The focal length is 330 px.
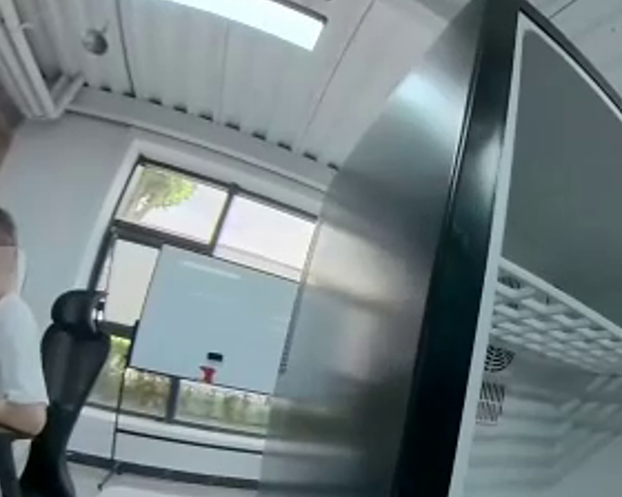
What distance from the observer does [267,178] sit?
3.324 m

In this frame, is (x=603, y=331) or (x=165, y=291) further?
(x=165, y=291)

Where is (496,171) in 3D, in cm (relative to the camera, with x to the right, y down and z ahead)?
(7.3, -3.6, 13.0)

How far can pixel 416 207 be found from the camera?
150 millimetres

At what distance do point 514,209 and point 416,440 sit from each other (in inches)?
12.00

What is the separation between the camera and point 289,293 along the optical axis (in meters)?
2.716

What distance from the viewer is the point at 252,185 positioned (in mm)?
3446

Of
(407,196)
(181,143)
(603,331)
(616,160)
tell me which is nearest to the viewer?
(407,196)

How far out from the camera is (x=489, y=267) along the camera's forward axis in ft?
0.386

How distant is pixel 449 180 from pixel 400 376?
0.250 ft

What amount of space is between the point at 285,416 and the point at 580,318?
252 mm

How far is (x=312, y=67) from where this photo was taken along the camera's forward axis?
2354mm

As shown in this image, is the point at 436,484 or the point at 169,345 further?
the point at 169,345

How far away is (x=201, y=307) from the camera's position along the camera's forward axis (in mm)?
2511

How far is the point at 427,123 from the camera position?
176 mm

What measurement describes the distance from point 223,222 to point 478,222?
339.8 centimetres

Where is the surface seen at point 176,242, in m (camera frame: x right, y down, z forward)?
(-1.207, -0.085, 3.226)

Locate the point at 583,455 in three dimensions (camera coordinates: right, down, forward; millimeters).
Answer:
(347, 255, 280)

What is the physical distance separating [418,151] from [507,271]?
3.06 inches

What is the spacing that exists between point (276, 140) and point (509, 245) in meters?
3.067

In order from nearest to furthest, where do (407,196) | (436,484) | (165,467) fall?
(436,484)
(407,196)
(165,467)

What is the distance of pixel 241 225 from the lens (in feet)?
11.258

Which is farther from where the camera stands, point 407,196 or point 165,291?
point 165,291
